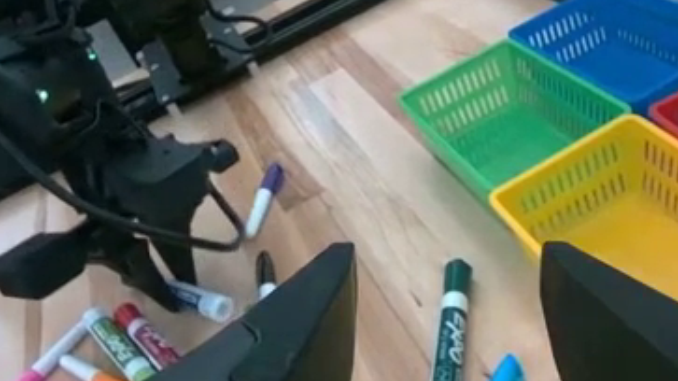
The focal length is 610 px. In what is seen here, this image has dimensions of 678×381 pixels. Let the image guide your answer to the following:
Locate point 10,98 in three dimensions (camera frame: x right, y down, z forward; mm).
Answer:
(-178, -51, 340)

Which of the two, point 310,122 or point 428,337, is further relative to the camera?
point 310,122

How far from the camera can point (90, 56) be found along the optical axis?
15.76 inches

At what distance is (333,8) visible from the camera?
77.5 centimetres

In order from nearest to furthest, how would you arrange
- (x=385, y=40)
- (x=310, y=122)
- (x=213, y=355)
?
(x=213, y=355), (x=310, y=122), (x=385, y=40)

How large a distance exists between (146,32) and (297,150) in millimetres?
248

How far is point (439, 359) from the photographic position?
34.6 centimetres

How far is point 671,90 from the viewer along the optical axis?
1.253ft

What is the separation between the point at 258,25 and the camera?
79.6 cm

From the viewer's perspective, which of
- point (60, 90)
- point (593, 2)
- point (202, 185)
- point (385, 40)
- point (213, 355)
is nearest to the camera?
point (213, 355)

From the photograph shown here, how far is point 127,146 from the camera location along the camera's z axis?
0.427 m

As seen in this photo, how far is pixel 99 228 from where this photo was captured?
1.442 feet

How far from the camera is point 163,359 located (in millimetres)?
430

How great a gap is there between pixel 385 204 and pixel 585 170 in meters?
0.165

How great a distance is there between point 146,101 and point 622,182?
56.3 centimetres

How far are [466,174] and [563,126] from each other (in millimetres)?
108

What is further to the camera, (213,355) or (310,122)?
(310,122)

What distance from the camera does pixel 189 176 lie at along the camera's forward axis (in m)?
0.421

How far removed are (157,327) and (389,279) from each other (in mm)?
185

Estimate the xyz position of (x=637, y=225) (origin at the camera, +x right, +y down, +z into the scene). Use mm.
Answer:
(192, 22, 374)

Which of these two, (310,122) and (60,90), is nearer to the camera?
(60,90)

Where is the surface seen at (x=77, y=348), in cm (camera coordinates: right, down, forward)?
(-20.0, 12.1, 48.9)

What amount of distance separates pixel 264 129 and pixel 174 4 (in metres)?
0.180
